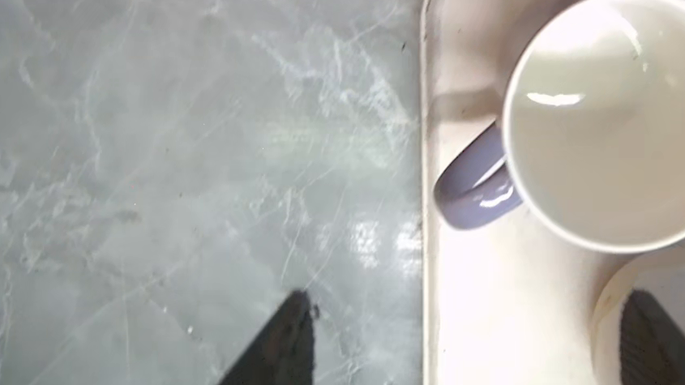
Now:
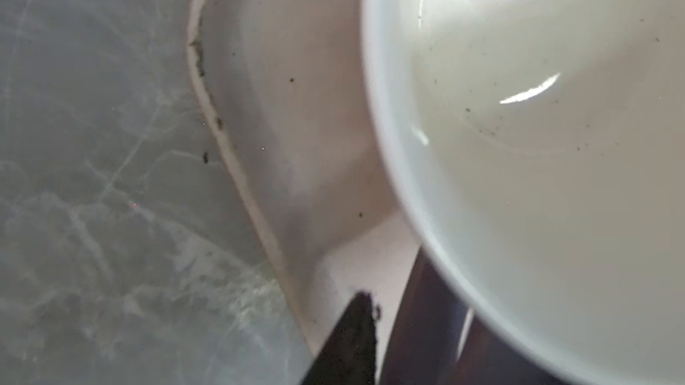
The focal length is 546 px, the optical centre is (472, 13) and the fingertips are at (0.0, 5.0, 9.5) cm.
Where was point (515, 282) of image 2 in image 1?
[528, 173]
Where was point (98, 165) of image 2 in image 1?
[355, 25]
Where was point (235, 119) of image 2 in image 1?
[430, 38]
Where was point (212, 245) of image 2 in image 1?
[390, 88]
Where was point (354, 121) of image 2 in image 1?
[482, 69]
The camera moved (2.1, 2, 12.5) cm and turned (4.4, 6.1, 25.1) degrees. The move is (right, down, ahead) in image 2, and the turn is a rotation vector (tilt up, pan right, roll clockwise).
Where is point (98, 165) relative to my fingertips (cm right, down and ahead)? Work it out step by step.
Same point in image 1: (355, 25)
Lens distortion: small
Without the rotation = (355, 25) rotated by (-4.4, -6.1, -25.1) degrees = (319, 130)
Disparity in x = 319 - 98 = 221 px
Pixels from centre = 319 - 472 = -153 px
Depth = (focal length * move right - pixels from centre * move ahead) / disparity = (546 * 2.1 - (-153) * 12.5) / 221 = (1146.6 - (-1912.5)) / 221 = 3059.1 / 221 = 13.8 cm
Right of the camera ~ -9.5 cm
Down from the camera ~ 3.6 cm
From the fingertips = (right, down, depth) - fingertips = (-9.5, 3.6, 13.8) - (0.0, 5.0, 9.5) = (-9.5, -1.4, 4.3) cm
Between the fingers? no
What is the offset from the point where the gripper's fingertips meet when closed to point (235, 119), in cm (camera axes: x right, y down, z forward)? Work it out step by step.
Same point in image 1: (430, 38)
Lens distortion: small
Without the rotation = (430, 38) rotated by (-4.4, -6.1, -25.1) degrees = (396, 108)
Disparity in x = 396 - 235 = 161 px
Pixels from centre = 396 - 472 = -76 px
Depth = (focal length * move right - pixels from centre * move ahead) / disparity = (546 * 2.1 - (-76) * 12.5) / 161 = (1146.6 - (-950)) / 161 = 2096.6 / 161 = 13.0 cm
Right of the camera = (x - centre x) * depth / focal length = (235 - 472) * 13.0 / 546 = -5.6 cm
Down from the camera = (y - centre y) * depth / focal length = (119 - 13) * 13.0 / 546 = 2.5 cm
From the fingertips = (right, down, depth) - fingertips = (-5.6, 2.5, 13.0) - (0.0, 5.0, 9.5) = (-5.6, -2.5, 3.5) cm
Between the fingers? no
